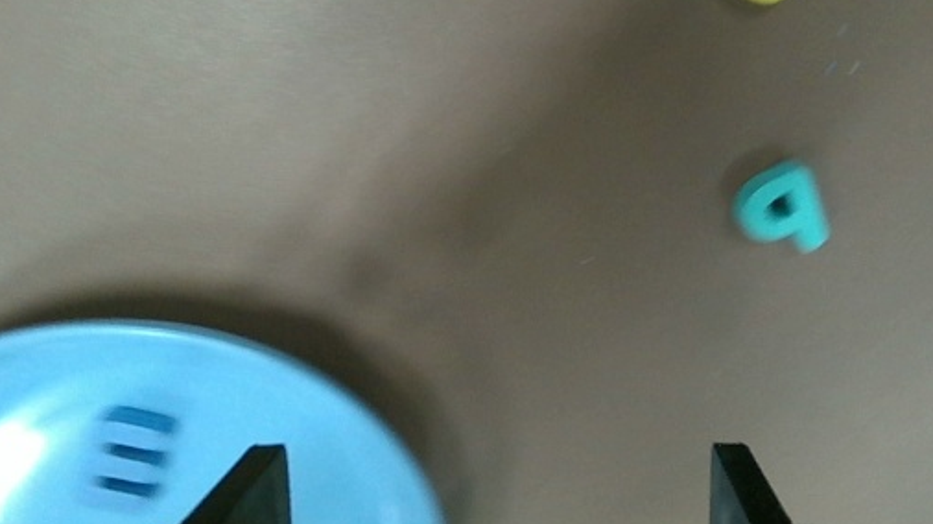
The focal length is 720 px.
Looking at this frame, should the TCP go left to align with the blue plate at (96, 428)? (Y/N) Y
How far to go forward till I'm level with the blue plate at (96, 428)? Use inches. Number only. 2.7
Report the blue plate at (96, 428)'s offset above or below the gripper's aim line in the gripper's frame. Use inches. down: 0.9
